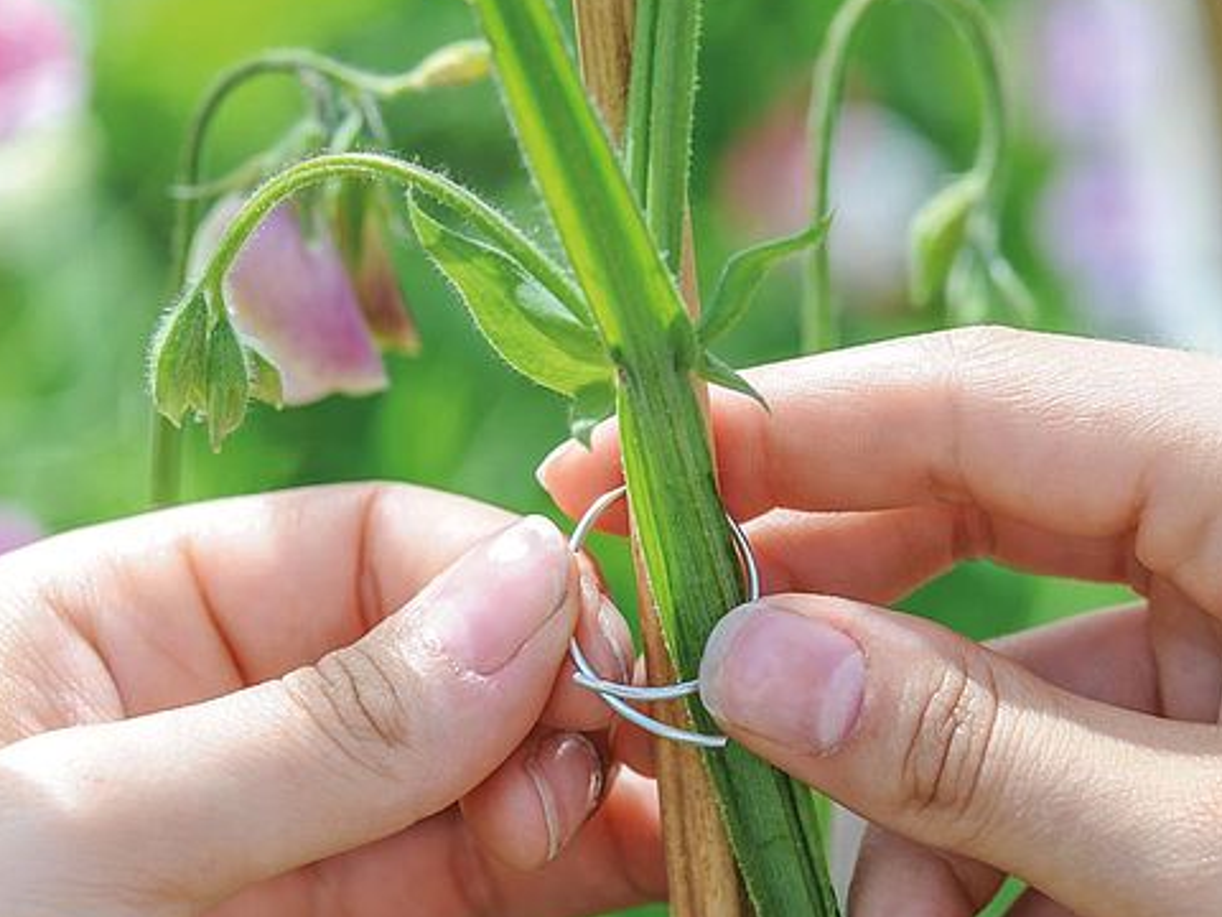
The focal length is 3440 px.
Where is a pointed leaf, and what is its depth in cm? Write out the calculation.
Location: (515, 306)
Edge pixels: (413, 207), (596, 383)
Size in the image = √((596 − 413)² + (383 − 207)²) = 254 px
Real size ≈ 2.5 cm
Depth = focal length × real size / size in the image = 3440 × 2.5 / 254 = 33.9 cm
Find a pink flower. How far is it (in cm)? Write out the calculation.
Location: (299, 306)
Edge pixels: (227, 199), (357, 396)
Size in the image = √((357 − 227)² + (396 − 199)²) = 236 px
Real size ≈ 2.8 cm
Depth = focal length × real size / size in the image = 3440 × 2.8 / 236 = 40.8 cm
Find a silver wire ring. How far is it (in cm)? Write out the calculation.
Location: (655, 691)
Edge pixels: (625, 485), (653, 732)
Size in the image = √((653 − 625)² + (732 − 485)²) = 249 px
Real size ≈ 2.6 cm
Depth = focal length × real size / size in the image = 3440 × 2.6 / 249 = 35.9 cm
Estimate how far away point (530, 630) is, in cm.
35.9
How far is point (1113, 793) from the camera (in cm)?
34.7
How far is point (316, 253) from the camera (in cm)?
41.0
